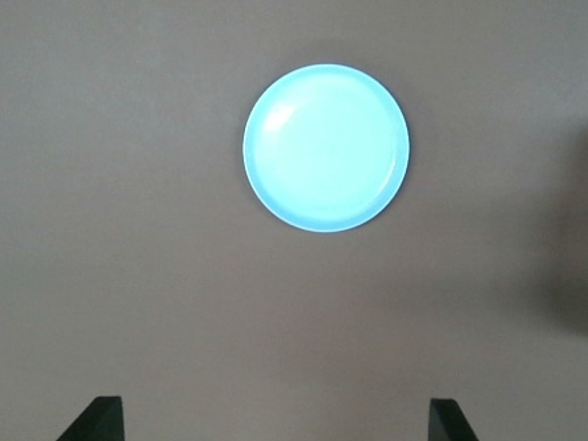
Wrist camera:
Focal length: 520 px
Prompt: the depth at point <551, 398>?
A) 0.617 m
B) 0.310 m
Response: A

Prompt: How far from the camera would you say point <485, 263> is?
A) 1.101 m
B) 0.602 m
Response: B

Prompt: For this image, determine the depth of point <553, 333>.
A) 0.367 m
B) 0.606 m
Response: B

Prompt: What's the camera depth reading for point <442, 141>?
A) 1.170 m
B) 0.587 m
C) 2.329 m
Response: B

